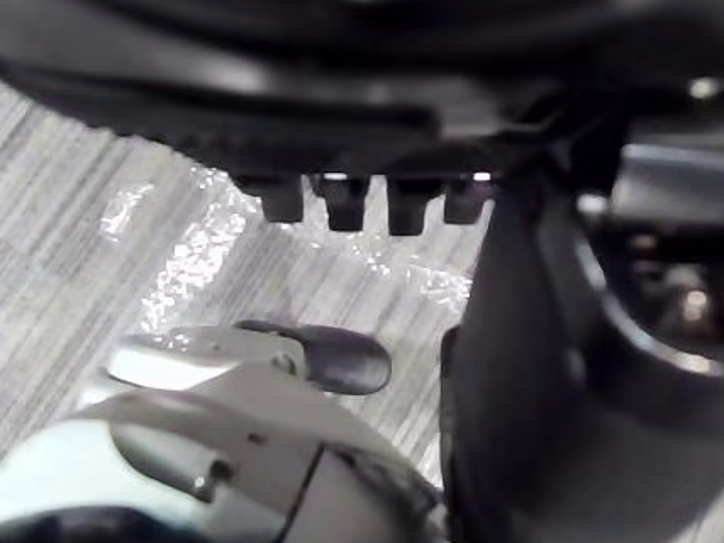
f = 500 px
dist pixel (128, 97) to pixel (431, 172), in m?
0.04 meters.
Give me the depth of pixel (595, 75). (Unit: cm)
5 centimeters.
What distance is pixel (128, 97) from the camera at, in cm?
5 centimeters.
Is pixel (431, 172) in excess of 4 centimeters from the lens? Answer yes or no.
Yes.
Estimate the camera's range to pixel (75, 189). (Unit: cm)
64 centimeters.
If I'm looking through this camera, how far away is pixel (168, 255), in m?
0.64 meters.
